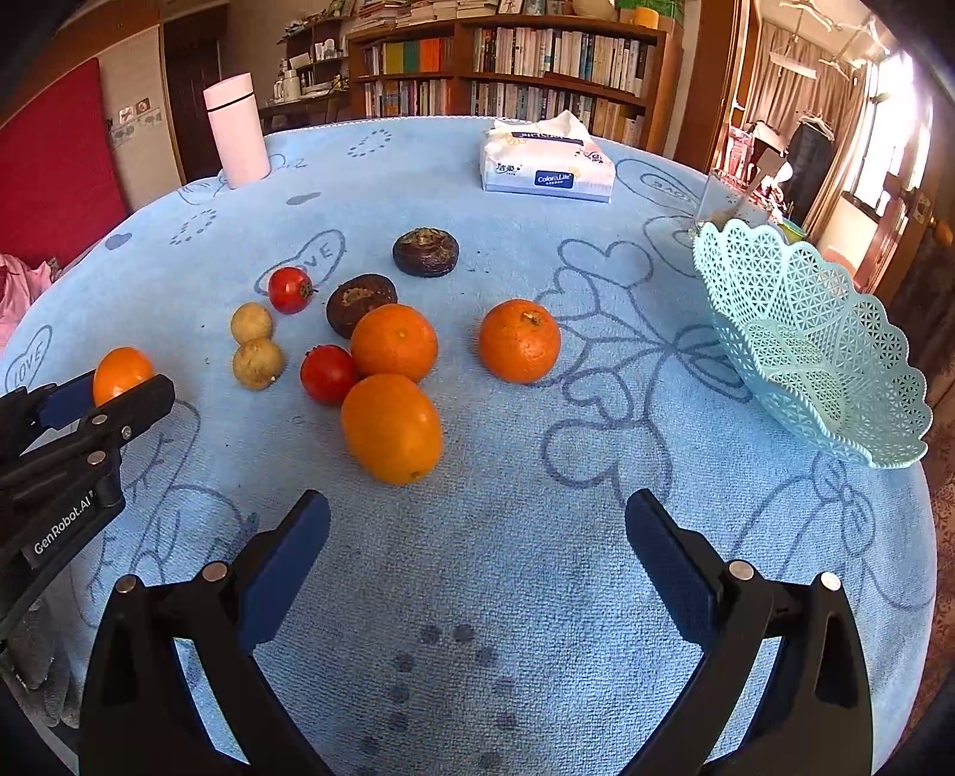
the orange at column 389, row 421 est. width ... 4.3 cm
